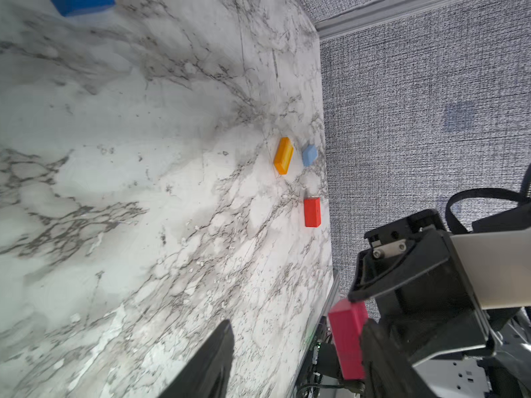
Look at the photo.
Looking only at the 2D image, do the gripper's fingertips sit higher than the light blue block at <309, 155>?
no
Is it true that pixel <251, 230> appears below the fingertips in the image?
no
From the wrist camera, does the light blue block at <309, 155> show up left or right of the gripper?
right
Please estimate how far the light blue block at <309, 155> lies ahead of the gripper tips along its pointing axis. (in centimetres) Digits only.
42.6
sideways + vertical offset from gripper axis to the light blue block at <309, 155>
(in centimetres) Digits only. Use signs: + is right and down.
(3.2, 4.3)
